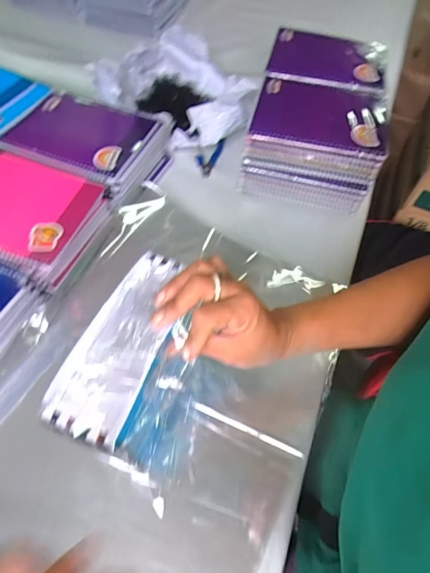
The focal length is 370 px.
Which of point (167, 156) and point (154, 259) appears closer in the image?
point (154, 259)

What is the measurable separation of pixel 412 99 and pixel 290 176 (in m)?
0.762

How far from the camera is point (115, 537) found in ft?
1.249

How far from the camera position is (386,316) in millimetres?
335

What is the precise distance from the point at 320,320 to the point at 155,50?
2.225ft

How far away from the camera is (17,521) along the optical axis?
14.83 inches

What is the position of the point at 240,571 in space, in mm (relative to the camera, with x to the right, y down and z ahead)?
(26, 285, 373)

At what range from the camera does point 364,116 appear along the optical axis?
0.639 metres

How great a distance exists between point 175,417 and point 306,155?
1.321 ft

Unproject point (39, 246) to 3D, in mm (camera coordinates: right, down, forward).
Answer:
(-214, -49, 458)

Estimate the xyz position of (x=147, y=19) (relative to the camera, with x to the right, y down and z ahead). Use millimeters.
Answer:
(-154, -605, 850)

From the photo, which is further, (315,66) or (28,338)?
(315,66)

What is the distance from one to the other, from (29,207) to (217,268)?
0.366 metres

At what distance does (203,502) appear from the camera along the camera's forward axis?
1.331 feet

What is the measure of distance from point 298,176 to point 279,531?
0.471 metres

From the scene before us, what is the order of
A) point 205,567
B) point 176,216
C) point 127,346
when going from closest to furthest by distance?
point 127,346, point 205,567, point 176,216

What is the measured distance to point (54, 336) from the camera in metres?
0.504

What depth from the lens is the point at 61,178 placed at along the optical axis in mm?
534

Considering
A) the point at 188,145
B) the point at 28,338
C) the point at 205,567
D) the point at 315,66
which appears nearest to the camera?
the point at 205,567

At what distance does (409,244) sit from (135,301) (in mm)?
779

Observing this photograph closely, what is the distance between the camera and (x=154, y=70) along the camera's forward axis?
0.785 meters

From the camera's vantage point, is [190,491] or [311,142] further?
[311,142]

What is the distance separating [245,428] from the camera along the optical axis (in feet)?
1.458
